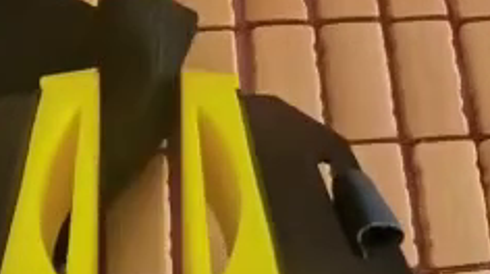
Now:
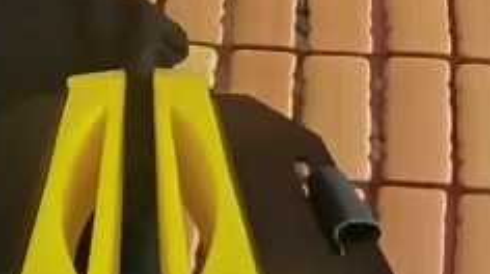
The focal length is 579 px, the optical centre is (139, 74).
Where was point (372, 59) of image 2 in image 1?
out of view
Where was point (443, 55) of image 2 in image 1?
out of view
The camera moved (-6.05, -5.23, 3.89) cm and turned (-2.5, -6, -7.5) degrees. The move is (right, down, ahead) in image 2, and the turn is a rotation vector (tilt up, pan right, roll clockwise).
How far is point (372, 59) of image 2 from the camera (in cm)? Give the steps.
Match in image 1: out of view, so can't triangulate
Depth by eye: about 17.5 cm
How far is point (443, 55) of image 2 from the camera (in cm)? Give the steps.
Match in image 1: out of view, so can't triangulate
Depth by eye: about 16.9 cm
